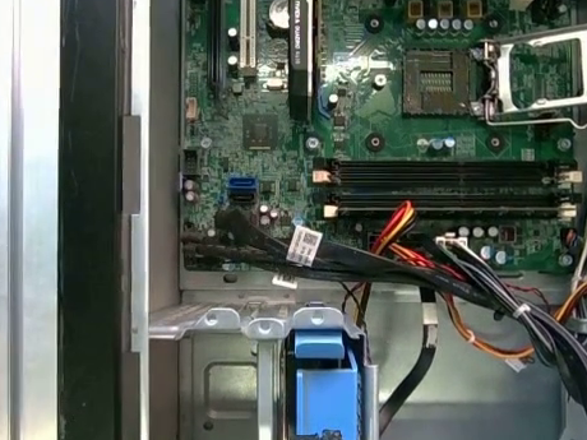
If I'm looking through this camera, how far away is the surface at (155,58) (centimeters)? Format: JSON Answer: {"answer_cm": 26}
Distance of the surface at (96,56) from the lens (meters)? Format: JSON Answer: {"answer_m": 0.16}
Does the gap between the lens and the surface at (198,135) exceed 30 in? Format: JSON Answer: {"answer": false}
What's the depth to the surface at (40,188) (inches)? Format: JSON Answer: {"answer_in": 13}
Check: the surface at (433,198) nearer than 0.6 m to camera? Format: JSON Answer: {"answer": true}
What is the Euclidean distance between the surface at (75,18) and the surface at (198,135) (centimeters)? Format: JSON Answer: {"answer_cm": 16}
